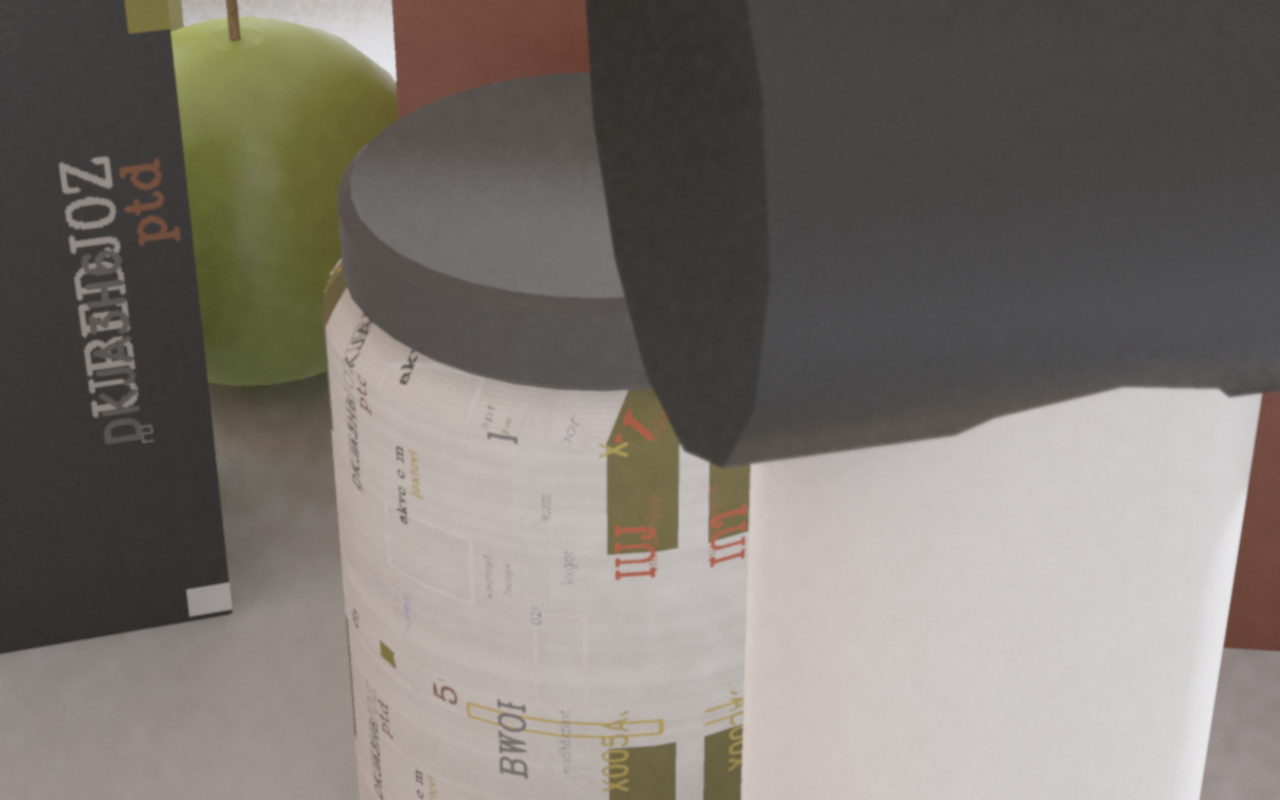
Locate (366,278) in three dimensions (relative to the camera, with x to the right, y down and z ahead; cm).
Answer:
(-3.9, -1.7, 35.6)

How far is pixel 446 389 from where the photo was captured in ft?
1.152

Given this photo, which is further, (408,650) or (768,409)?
(408,650)

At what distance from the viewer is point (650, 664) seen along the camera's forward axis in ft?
1.201

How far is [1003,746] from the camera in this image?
0.234 m

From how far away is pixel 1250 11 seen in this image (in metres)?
0.194

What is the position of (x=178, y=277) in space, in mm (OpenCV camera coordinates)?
(-82, -22, 442)

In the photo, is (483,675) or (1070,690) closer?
(1070,690)

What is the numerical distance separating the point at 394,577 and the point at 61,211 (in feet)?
0.336

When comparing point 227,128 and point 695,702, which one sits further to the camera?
point 227,128

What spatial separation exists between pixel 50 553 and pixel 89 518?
0.010 m

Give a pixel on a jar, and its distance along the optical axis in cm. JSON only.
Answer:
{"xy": [519, 480], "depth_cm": 35.0}

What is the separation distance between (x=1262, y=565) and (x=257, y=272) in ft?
0.680

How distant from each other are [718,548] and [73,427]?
0.147 meters

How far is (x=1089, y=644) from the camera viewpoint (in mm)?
228

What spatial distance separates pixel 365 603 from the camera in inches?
15.16

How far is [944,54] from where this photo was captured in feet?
0.620

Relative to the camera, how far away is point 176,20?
711 mm
